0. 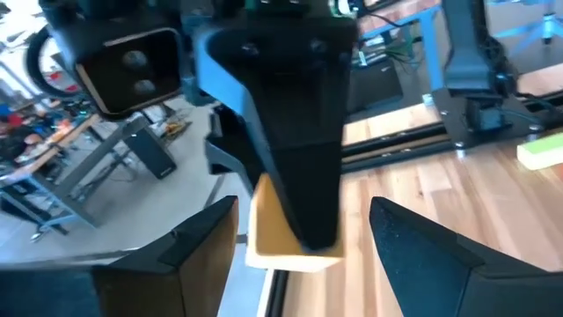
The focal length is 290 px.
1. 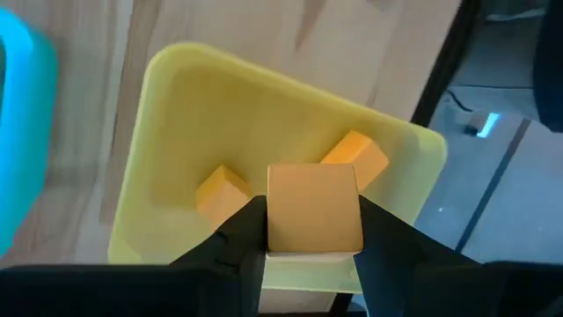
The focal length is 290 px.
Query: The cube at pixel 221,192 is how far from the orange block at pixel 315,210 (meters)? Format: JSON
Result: {"value_m": 0.116}
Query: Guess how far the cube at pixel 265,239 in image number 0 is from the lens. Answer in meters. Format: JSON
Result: {"value_m": 0.092}
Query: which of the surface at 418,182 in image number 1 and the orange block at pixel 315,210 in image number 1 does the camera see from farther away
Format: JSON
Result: {"value": "surface at 418,182 in image number 1"}
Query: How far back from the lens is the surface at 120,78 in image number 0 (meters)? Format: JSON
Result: {"value_m": 0.133}
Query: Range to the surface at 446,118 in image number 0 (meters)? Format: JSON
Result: {"value_m": 0.559}
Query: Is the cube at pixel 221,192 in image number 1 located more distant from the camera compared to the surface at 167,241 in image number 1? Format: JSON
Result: {"value": false}
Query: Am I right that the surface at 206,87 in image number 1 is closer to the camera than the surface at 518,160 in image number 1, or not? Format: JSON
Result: {"value": true}
